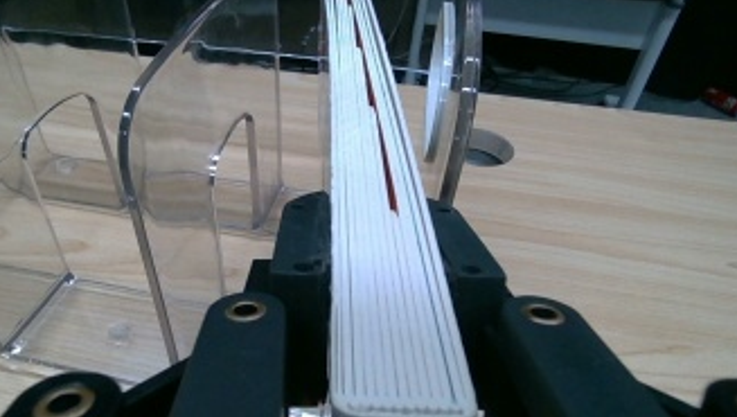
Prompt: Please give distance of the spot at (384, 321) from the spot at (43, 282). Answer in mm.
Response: 198 mm or so.

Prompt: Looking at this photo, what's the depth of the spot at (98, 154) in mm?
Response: It's 309 mm away.

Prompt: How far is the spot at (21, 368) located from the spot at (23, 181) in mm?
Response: Roughly 78 mm.

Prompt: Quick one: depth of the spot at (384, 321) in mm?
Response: About 69 mm.

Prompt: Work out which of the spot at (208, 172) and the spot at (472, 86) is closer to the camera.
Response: the spot at (472, 86)

